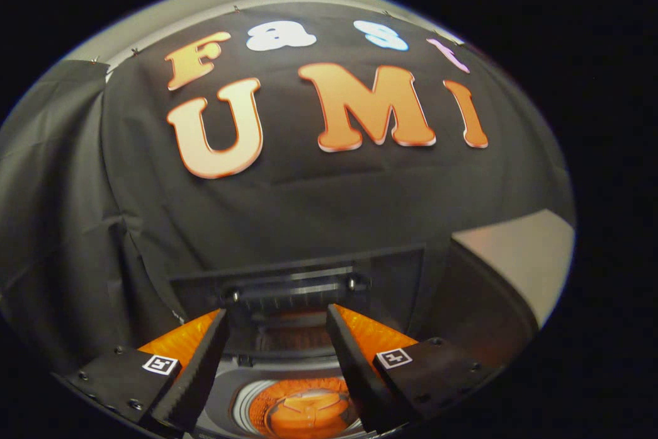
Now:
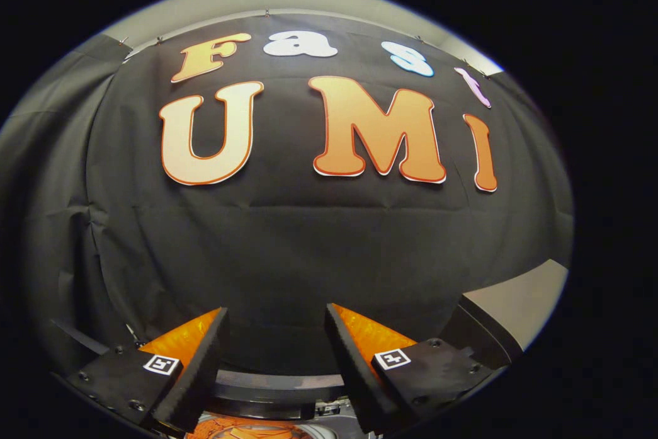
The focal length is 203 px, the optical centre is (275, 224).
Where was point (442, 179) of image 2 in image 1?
[433, 140]
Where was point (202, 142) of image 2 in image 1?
[216, 138]
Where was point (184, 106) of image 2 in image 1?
[190, 109]
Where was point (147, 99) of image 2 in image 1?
[147, 108]
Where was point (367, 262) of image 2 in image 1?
[380, 220]
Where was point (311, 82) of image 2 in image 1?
[301, 71]
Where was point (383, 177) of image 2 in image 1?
[379, 146]
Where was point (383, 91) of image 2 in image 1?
[365, 69]
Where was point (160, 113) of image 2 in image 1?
[168, 119]
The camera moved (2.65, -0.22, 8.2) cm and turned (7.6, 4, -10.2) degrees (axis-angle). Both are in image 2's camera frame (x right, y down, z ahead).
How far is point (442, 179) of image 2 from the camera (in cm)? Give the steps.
Match in image 1: (433, 140)
Lens distortion: too large to triangulate
Estimated depth ≈ 38.1 cm
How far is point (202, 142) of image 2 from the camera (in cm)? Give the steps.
Match in image 1: (216, 138)
Lens distortion: too large to triangulate
Estimated depth ≈ 43.9 cm
